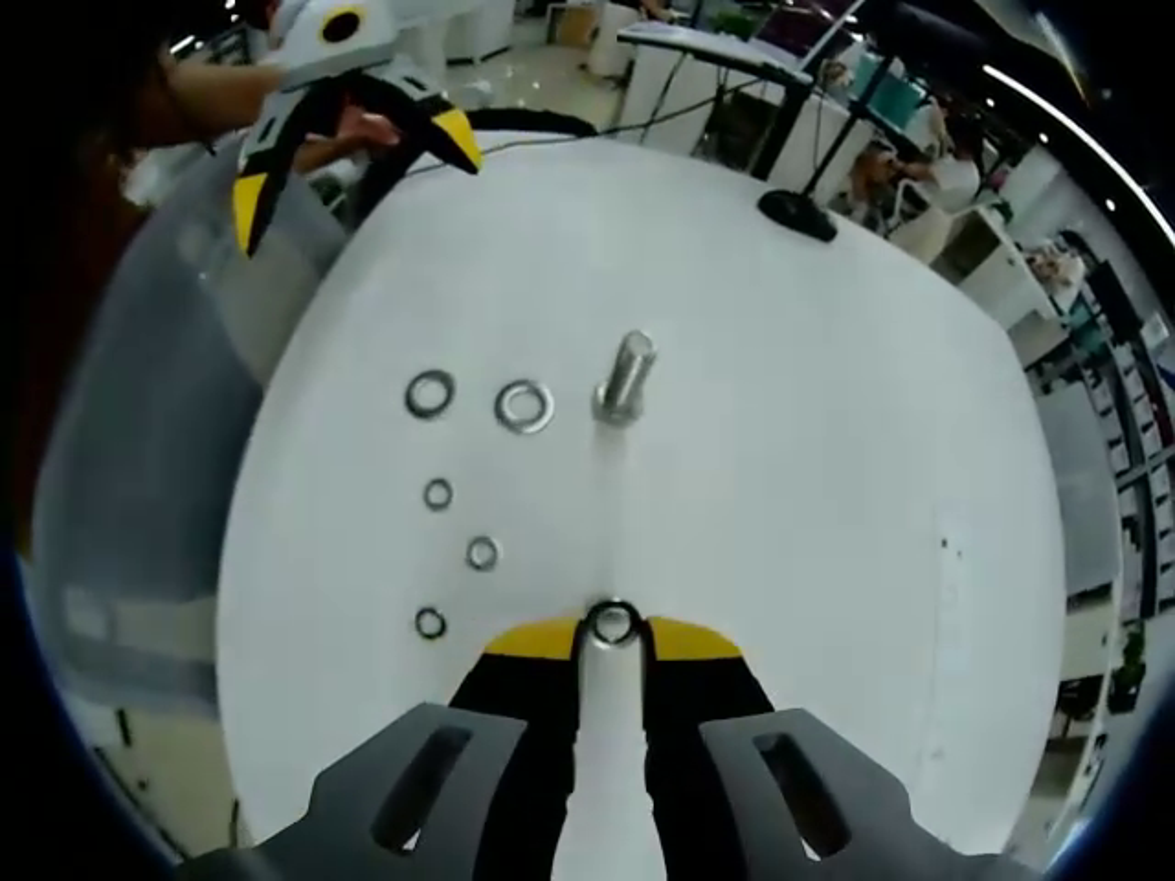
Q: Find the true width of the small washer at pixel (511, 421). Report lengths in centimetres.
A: 4
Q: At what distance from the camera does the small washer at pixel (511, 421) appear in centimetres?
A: 23
